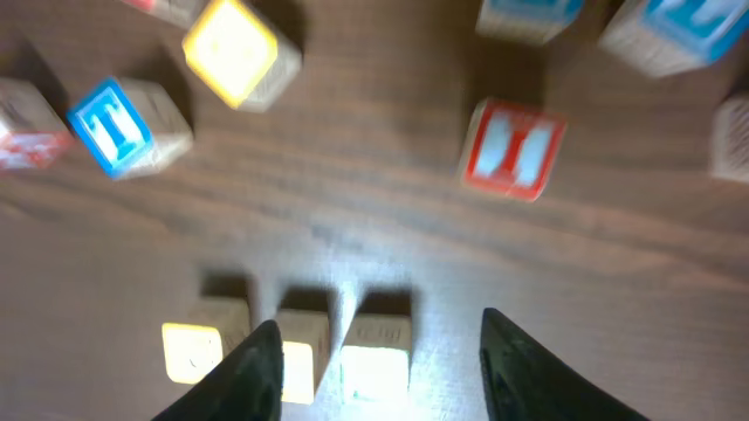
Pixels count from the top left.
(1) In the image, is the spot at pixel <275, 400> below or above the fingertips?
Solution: Below
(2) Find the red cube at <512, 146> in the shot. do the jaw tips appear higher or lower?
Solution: Lower
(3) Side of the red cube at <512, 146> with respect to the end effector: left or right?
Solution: Right
